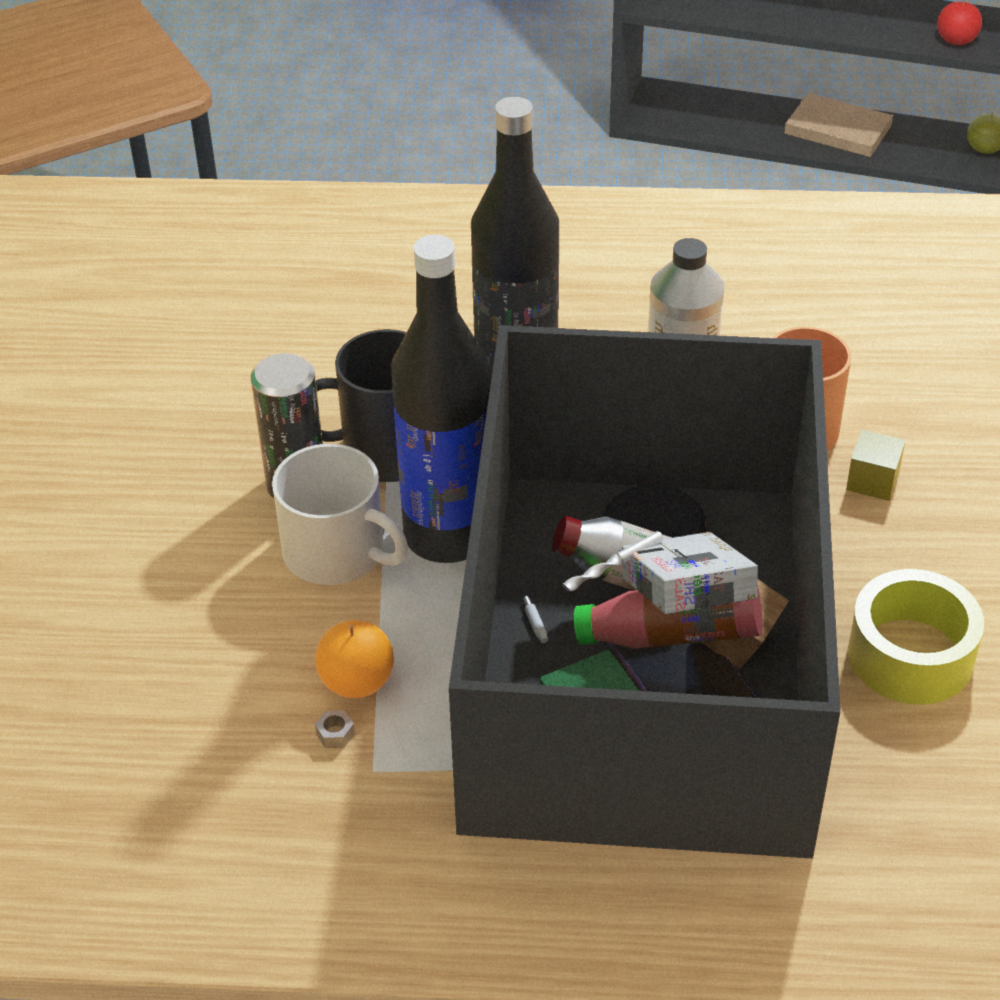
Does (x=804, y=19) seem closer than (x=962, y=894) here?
No

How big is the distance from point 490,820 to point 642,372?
400 mm

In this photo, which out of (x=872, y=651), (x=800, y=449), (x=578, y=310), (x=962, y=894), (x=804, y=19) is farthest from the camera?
(x=804, y=19)

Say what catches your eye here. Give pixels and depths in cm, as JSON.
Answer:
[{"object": "bottle", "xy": [514, 238], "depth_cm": 154.4}]

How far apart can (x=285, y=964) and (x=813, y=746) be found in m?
0.395

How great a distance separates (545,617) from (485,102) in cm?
230.6

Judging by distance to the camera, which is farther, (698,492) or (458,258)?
(458,258)

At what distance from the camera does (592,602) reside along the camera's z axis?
4.960 feet

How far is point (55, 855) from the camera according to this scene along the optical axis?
1349 millimetres

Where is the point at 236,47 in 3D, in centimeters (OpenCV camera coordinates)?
(-54.1, -92.8, 378.9)

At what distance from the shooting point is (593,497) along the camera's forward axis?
5.241 feet

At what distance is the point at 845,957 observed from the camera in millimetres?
1280

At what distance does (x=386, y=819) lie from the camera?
1367 mm

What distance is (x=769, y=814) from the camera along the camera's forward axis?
1304 mm

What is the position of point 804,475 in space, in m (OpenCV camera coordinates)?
(0.245, -0.020, 1.484)

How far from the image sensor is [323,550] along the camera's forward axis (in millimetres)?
1503

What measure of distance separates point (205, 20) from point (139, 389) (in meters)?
2.354

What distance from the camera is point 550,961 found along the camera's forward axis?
50.44 inches
